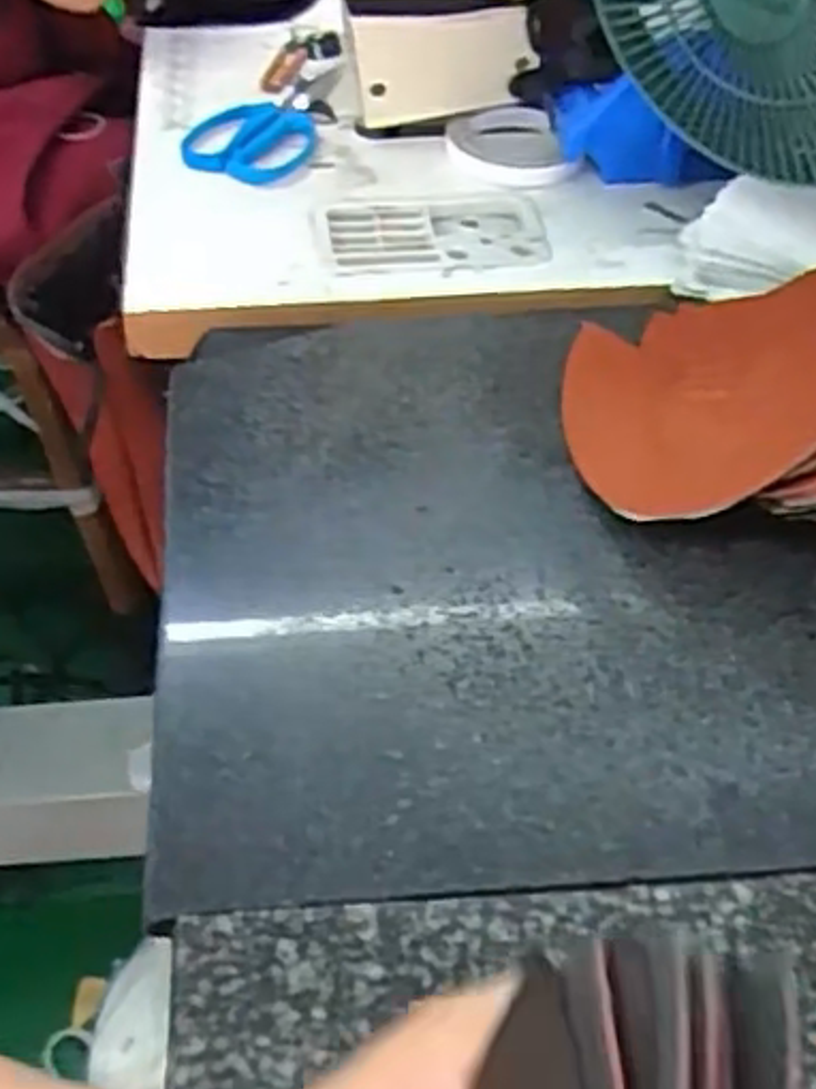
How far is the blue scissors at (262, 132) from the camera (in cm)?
87.4
